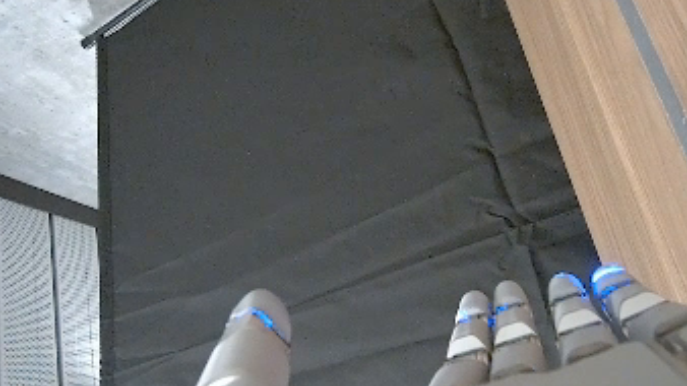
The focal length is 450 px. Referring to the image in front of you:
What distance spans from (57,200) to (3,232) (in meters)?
0.247

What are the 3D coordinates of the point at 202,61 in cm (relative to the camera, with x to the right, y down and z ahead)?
(-28.0, -23.7, 100.2)

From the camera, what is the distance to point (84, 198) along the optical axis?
1.847m

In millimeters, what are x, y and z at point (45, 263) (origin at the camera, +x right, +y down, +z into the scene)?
(-1013, 236, 1661)

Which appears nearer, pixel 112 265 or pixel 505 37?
pixel 505 37

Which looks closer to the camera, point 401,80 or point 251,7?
point 401,80

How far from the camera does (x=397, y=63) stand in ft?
2.524

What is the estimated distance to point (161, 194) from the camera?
928 mm

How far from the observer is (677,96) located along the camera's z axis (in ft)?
0.783

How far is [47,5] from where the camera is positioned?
1.156 metres

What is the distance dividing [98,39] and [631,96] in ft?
3.986

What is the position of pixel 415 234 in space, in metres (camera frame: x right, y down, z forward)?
(0.111, 0.059, 0.665)

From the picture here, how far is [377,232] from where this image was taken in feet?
2.285

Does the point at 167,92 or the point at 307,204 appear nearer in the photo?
the point at 307,204

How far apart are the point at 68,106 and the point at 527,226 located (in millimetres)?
1352

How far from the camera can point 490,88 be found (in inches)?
26.64

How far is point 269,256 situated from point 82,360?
124.7 cm

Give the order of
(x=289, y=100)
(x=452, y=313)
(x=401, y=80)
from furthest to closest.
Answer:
(x=289, y=100), (x=401, y=80), (x=452, y=313)

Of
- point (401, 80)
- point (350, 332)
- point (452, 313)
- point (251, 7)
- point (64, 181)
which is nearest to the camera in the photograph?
point (452, 313)

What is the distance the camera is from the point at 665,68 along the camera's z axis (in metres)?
0.244

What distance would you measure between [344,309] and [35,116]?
3.986 feet

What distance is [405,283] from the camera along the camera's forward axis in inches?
25.60

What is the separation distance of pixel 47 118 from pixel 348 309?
1216mm
